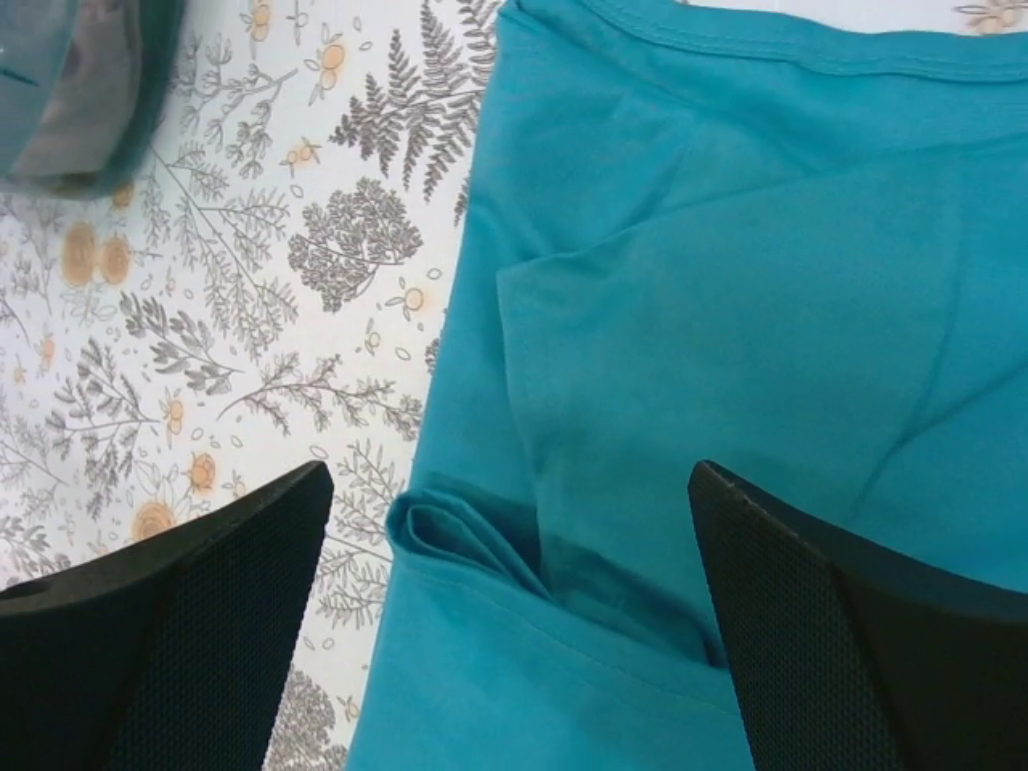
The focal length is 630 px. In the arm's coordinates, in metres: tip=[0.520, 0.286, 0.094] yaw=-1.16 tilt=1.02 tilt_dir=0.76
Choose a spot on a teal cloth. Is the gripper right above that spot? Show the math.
Teal cloth: at (744, 252)
Spot straight below the gripper: (603, 462)
Offset right in the image: about 0.043 m
Offset up in the image: about 0.064 m
Image right, in the arm's axes = (cos(yaw), sin(yaw)) = (cos(-1.16), sin(-1.16)) = (0.399, -0.917)
Image up, in the arm's axes = (-sin(yaw), cos(yaw)) = (0.917, 0.399)
Move = offset right * image right + offset up * image up = 0.043 * (0.399, -0.917) + 0.064 * (0.917, 0.399) = (0.076, -0.014) m
Goal = tip + move = (0.520, 0.286) + (0.076, -0.014) = (0.596, 0.272) m
Distance to move = sqrt(0.076^2 + (-0.014)^2) = 0.077 m
Lined up (within 0.02 m)? 0.077 >= 0.02, so no
